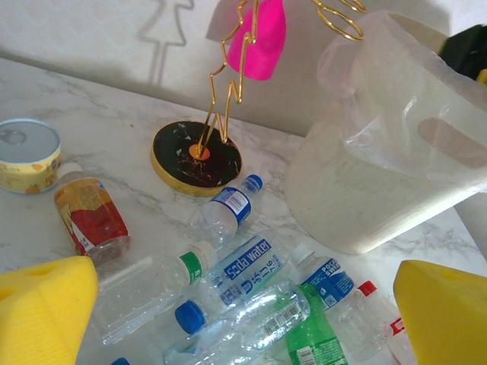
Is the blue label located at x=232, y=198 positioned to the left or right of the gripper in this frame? left
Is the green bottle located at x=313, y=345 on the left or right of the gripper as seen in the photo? right
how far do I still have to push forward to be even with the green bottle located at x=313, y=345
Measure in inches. around 5.2 inches
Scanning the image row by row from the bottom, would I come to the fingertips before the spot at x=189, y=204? yes
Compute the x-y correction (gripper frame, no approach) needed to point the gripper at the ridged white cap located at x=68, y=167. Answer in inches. left: 8.8 inches, then down: 3.7 inches
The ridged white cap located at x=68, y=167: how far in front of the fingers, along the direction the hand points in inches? around 10.2 inches
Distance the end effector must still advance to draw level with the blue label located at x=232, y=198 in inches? around 11.2 inches
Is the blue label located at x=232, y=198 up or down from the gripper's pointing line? down
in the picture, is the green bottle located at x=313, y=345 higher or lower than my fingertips lower
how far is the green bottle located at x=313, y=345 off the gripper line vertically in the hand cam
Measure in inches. down: 10.0 inches
